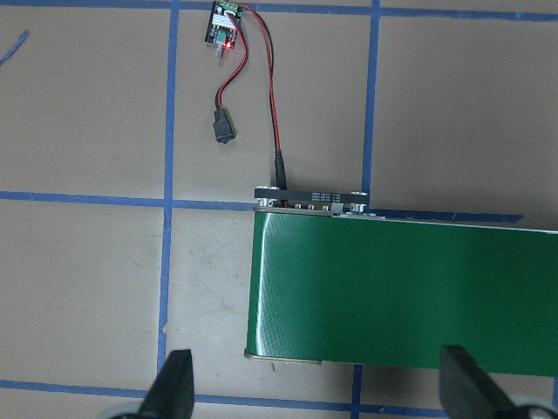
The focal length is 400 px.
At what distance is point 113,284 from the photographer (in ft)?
1.64

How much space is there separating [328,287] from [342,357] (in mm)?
73

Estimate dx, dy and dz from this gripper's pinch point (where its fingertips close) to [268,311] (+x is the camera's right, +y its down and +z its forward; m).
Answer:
(-0.025, 0.046, 0.258)

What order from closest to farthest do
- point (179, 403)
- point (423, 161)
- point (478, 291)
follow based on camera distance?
point (179, 403) → point (478, 291) → point (423, 161)

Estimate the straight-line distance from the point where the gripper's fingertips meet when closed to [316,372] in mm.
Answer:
361

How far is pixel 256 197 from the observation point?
0.42 metres

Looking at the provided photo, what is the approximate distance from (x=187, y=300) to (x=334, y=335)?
188 millimetres

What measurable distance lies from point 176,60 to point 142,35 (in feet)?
0.17

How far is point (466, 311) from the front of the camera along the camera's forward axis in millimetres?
412

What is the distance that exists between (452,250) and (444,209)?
8.4 centimetres

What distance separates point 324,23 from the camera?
0.48m

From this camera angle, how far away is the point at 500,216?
48.0 cm

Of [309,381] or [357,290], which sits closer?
[357,290]

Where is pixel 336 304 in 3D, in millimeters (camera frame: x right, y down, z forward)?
(56, 96, 416)

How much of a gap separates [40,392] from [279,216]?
38.5 cm

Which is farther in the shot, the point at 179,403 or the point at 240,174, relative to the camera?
the point at 240,174

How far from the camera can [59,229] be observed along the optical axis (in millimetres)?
499

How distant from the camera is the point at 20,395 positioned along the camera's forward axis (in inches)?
19.95

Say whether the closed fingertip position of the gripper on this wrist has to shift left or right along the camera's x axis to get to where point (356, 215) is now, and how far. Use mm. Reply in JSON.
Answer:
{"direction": "right", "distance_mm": 65}

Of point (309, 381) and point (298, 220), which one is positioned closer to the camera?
point (298, 220)

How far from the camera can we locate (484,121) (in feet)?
1.57

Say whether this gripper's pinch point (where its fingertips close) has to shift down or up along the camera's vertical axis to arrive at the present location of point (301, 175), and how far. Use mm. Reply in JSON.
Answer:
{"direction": "up", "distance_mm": 101}

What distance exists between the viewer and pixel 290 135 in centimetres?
48.5

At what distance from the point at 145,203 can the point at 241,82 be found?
188 mm

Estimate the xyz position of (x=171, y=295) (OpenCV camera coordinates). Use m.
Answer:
(-0.135, 0.104, 0.497)

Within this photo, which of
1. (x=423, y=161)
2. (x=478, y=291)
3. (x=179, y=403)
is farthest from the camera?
(x=423, y=161)

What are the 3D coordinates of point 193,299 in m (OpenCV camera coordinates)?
(-0.107, 0.109, 0.496)
